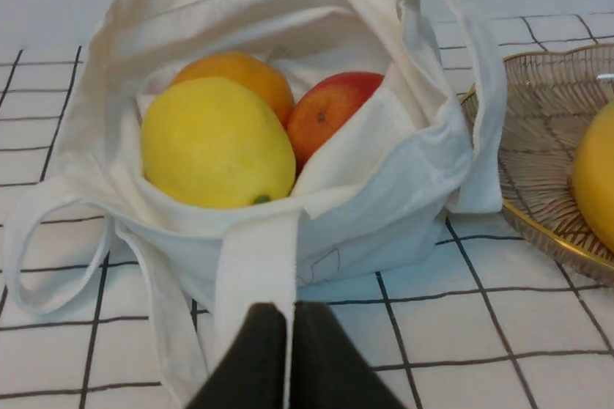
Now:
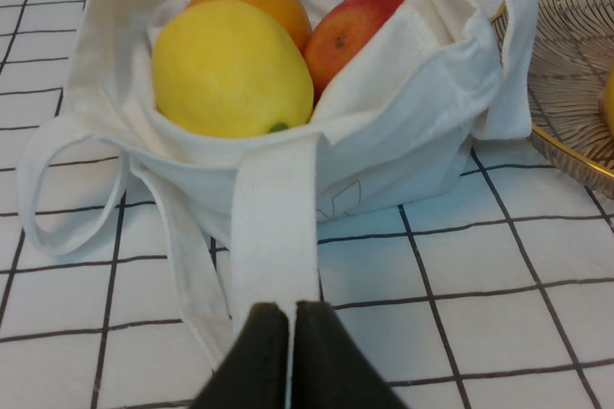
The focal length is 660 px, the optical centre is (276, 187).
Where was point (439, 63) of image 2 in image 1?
[414, 145]
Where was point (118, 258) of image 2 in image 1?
[99, 318]
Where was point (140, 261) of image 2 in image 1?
[121, 321]
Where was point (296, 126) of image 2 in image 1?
[278, 198]
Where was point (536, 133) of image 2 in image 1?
[507, 209]
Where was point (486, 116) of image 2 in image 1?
[459, 193]
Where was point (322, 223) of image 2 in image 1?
[302, 289]
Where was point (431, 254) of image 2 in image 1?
[407, 322]
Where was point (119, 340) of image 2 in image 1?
[97, 402]
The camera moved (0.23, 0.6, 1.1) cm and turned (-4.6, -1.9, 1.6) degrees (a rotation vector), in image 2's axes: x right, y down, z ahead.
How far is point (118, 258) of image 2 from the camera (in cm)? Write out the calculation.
Match in image 1: (99, 318)
Lens distortion: small
Without the rotation = (99, 318) rotated by (4.6, 1.9, -1.6) degrees = (127, 267)
Shift in x = 127 - 118 = 9 px, too small to triangulate
Depth by eye: about 31.9 cm
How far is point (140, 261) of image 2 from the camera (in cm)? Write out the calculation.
Match in image 1: (121, 321)
Lens distortion: small
Without the rotation = (121, 321) rotated by (4.6, 1.9, -1.6) degrees = (149, 270)
Shift in x = 149 - 140 = 9 px, too small to triangulate
Depth by eye: about 31.6 cm
